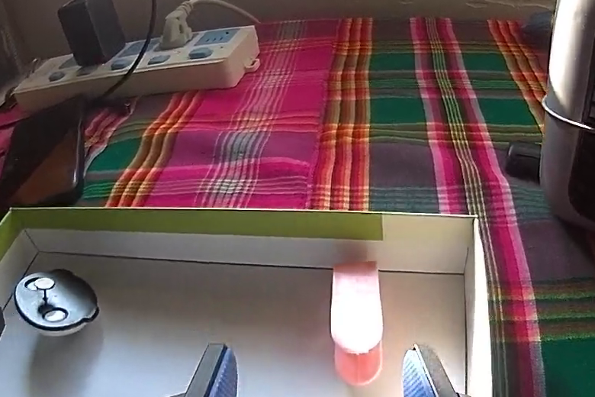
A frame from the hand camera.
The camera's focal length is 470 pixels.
Estimate the physical length of the pink clip near (355,282) from the picture. Answer: 0.047 metres end to end.
How far should the jaws open to grab the pink clip near (355,282)? Answer: About 0.018 metres, judging by the image.
What's the distance to the pink clip near (355,282) from the camera position? Answer: The camera is 0.177 metres from the pink clip near (355,282).
